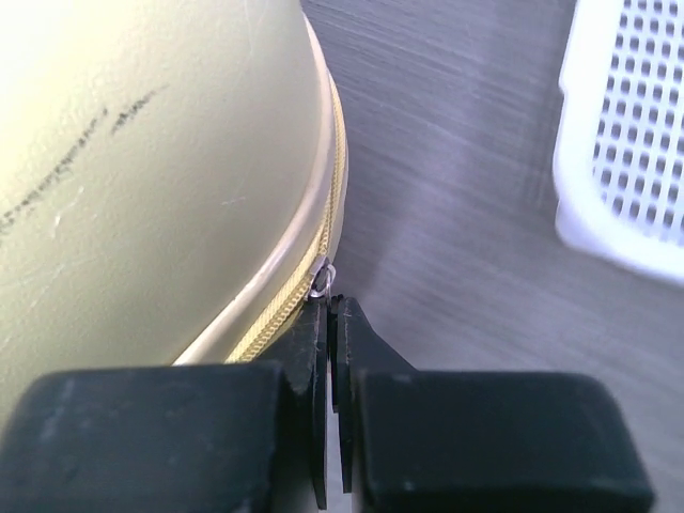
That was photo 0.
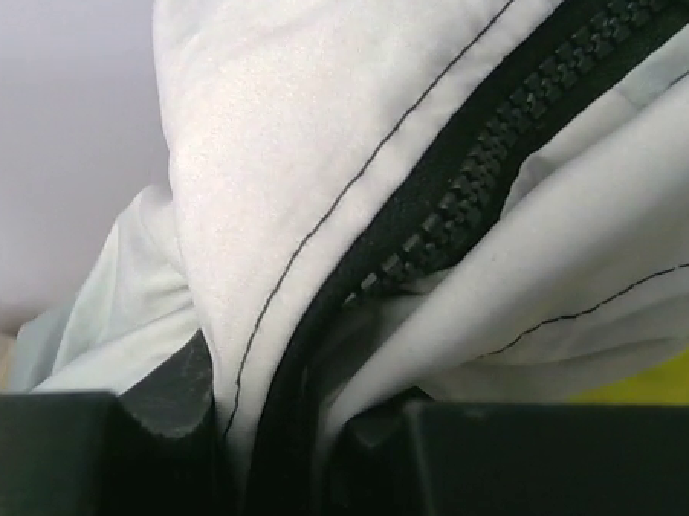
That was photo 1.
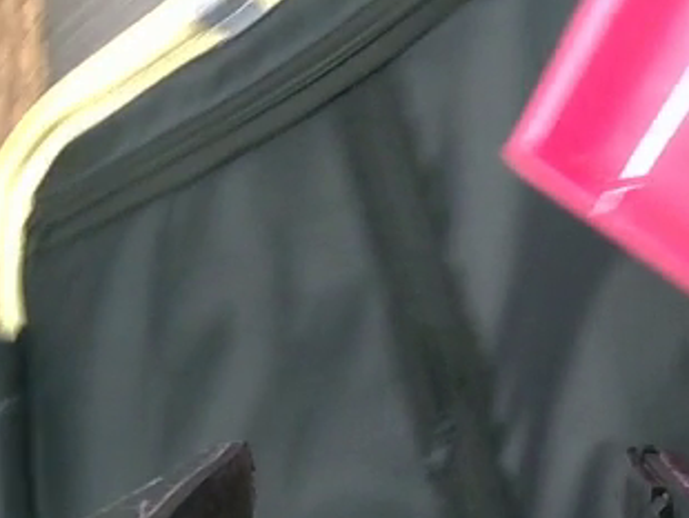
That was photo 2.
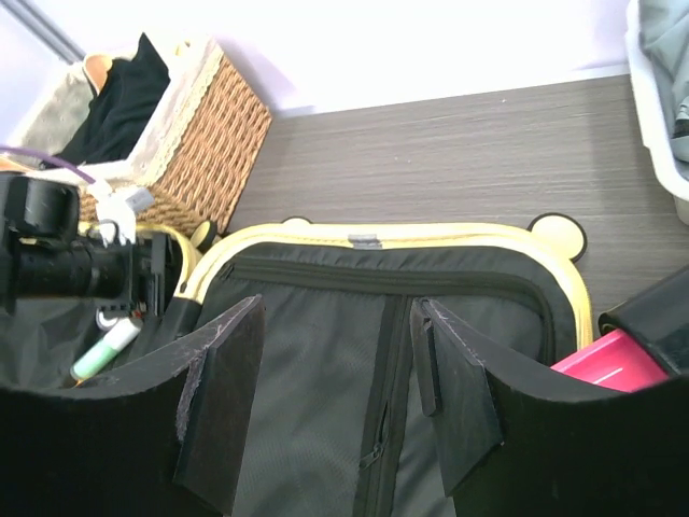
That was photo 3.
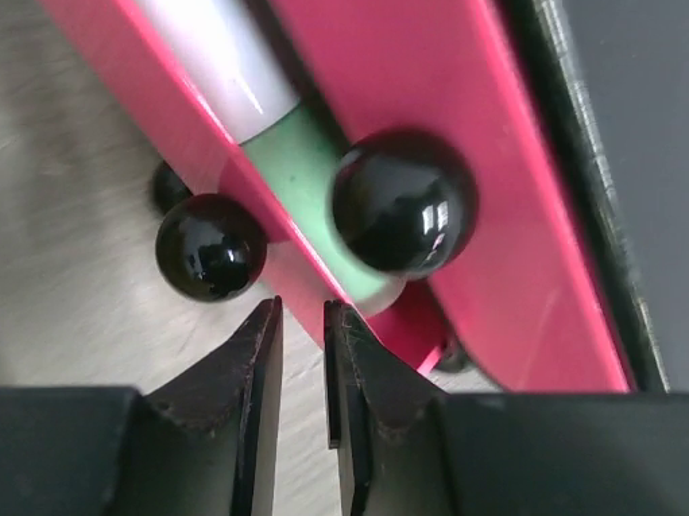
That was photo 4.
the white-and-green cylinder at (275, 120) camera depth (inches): 5.5
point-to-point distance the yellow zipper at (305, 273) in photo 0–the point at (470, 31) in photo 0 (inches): 9.4
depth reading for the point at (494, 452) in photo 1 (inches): 1.3
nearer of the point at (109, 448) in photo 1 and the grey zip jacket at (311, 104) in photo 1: point at (109, 448) in photo 1
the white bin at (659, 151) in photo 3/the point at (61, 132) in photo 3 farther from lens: point at (61, 132) in photo 3
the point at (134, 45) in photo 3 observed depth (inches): 25.9
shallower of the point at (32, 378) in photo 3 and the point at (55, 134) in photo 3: point at (32, 378) in photo 3
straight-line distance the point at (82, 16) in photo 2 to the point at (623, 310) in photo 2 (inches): 19.7
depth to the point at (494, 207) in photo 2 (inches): 12.2
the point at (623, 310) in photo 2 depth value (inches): 10.5
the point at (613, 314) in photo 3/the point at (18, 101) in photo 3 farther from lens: point at (18, 101) in photo 3
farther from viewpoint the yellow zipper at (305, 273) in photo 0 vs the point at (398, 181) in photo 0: point at (398, 181) in photo 0
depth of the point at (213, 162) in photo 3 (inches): 24.3
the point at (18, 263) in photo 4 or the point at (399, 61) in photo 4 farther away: point at (18, 263) in photo 4
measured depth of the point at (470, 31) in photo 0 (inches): 11.1
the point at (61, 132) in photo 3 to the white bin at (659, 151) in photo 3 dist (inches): 34.3
